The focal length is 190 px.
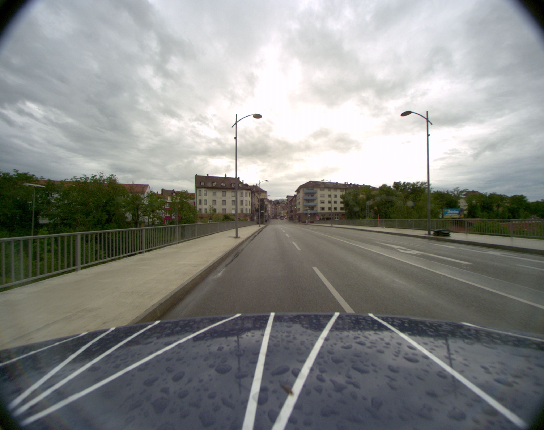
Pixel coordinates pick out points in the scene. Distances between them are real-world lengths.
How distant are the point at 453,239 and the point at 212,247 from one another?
1391cm

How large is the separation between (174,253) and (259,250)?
12.6 ft

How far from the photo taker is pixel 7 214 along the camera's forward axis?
3281 centimetres

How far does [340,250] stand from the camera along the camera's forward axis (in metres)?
8.73

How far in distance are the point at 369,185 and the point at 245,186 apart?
157 ft

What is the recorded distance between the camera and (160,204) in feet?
163

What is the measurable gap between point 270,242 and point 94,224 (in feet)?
143

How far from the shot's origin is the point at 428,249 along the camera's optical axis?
864 cm

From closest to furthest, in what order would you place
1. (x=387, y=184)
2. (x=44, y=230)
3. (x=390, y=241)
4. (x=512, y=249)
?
(x=512, y=249) < (x=390, y=241) < (x=44, y=230) < (x=387, y=184)

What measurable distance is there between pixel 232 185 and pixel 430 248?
6661cm

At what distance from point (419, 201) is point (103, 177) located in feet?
191

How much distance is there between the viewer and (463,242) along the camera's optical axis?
33.5ft

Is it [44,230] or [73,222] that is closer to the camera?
[44,230]

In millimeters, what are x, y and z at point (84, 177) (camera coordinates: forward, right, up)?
(40157, -39678, 8205)

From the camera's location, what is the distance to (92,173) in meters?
36.7

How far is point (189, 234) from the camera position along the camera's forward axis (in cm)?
1116

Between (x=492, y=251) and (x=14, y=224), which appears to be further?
(x=14, y=224)

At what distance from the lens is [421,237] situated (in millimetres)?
13180

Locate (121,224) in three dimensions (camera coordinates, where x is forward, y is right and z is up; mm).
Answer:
(43478, -34501, -1787)

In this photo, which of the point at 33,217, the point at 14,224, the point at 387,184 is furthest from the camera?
the point at 387,184

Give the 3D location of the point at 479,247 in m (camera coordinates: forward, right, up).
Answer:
(9.36, 10.14, -1.46)

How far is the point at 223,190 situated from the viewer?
68895 mm

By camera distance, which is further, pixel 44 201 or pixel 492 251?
pixel 44 201
